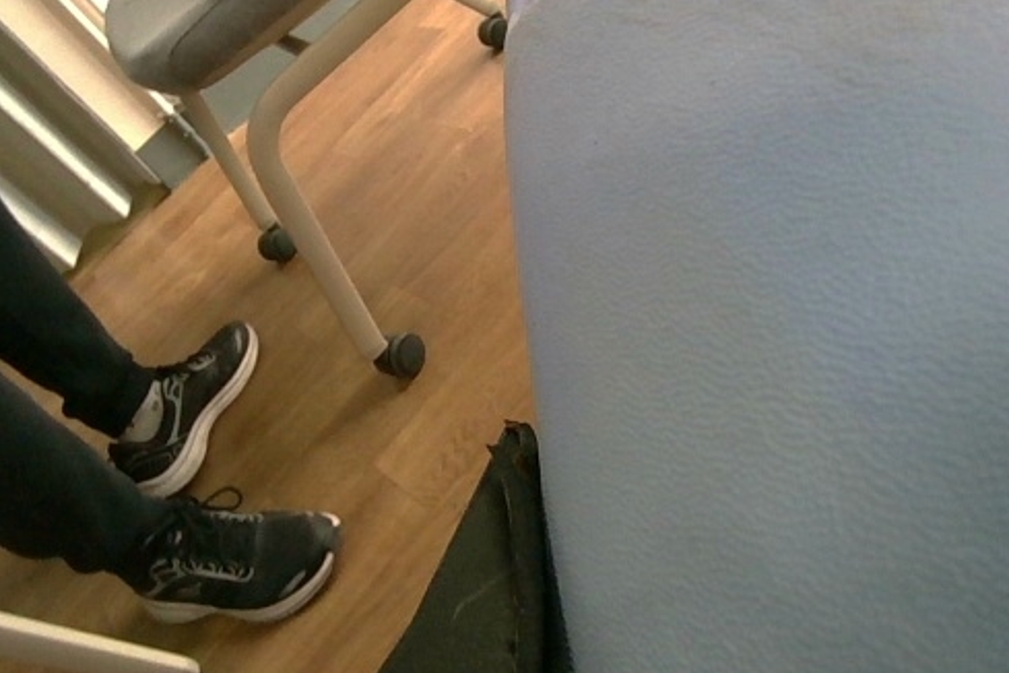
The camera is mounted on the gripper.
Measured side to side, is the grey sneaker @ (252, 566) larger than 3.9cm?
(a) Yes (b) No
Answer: (a) Yes
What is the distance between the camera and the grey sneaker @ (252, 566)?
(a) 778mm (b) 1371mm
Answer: (a) 778mm
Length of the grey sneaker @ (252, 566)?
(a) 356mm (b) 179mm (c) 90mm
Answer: (b) 179mm
